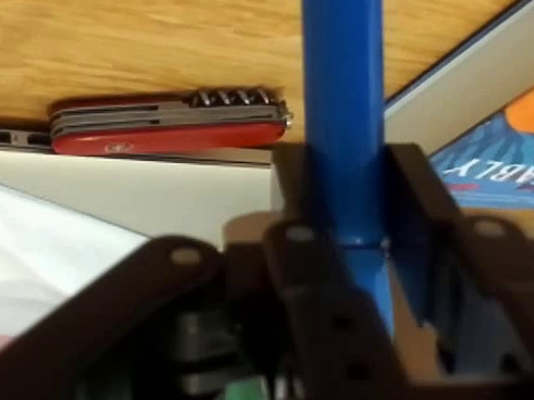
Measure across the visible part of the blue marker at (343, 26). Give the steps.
Physical size ≈ 1.6 cm
Edge pixels: (302, 28), (381, 26)
Size in the image = sqrt((381 - 302)^2 + (28 - 26)^2) = 79 px
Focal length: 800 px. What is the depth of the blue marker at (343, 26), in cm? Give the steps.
Distance = focal length * physical size / size in the image = 800 * 1.6 / 79 = 16.2 cm
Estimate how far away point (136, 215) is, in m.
0.344
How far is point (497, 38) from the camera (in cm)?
28.8
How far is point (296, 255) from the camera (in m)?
0.119
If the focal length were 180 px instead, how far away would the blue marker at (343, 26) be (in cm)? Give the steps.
Distance = focal length * physical size / size in the image = 180 * 1.6 / 79 = 3.6 cm
